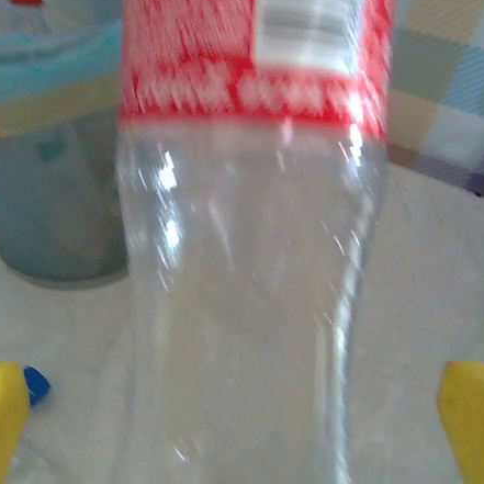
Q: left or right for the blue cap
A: left
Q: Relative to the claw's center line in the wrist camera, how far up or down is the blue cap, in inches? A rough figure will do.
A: 8 down
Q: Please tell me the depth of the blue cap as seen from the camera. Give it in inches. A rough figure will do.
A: 14
